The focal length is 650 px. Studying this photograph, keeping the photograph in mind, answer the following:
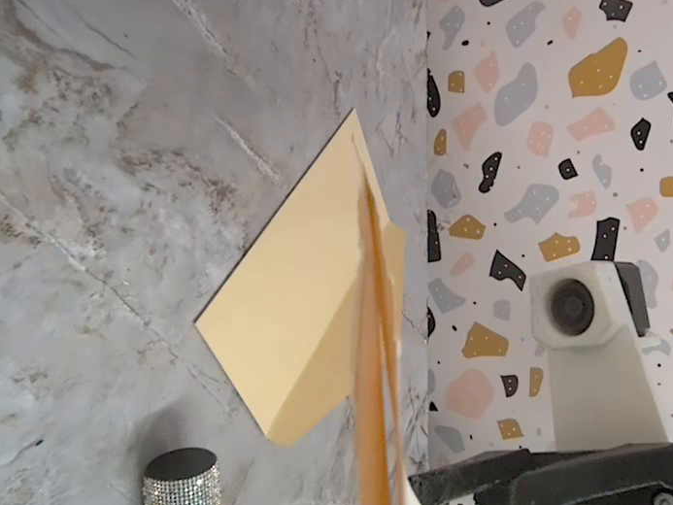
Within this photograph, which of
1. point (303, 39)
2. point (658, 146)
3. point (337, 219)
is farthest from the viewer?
point (658, 146)

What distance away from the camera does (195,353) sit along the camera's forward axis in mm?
394

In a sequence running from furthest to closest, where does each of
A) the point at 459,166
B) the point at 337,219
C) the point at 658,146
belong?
the point at 459,166
the point at 658,146
the point at 337,219

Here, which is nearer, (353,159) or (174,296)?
(174,296)

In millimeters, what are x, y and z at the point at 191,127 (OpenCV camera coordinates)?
(-78, -64, 376)

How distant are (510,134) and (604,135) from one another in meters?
0.093

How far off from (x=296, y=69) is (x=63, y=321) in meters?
0.220

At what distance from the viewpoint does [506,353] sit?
2.307 ft

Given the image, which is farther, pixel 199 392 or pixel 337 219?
pixel 337 219

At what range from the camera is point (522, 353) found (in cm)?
69.4

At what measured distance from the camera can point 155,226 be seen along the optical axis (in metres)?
0.361

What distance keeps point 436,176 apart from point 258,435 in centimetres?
35.3

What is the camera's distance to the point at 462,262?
70.7cm

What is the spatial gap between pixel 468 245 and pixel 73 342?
463 mm

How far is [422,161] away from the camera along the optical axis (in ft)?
2.061

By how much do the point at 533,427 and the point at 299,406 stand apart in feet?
1.110

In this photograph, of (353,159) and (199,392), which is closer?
(199,392)

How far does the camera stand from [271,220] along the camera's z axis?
17.39 inches

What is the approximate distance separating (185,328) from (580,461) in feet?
0.846

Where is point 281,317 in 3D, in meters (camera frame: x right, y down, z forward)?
(-0.035, 0.043, 0.458)

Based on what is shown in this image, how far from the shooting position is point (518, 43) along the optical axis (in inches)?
24.79

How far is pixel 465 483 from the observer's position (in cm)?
21.4

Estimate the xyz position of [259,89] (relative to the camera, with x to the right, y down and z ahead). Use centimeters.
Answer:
(-4.5, -9.5, 41.9)
